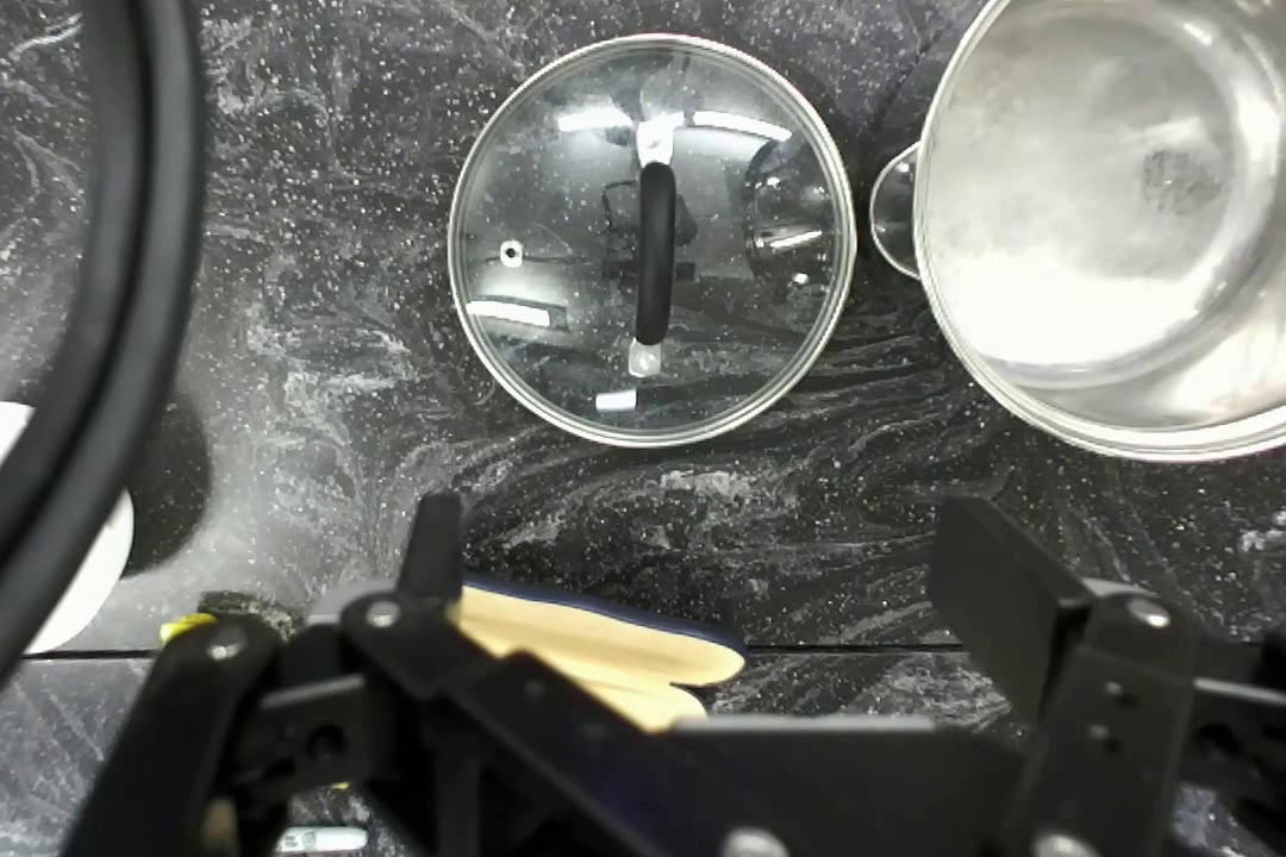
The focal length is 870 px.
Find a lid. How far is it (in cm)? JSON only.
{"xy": [653, 233], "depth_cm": 31.2}
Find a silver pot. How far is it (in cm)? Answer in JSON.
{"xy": [1081, 204], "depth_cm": 35.6}
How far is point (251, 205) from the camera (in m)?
0.385
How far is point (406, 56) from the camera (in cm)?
36.5
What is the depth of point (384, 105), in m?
0.370
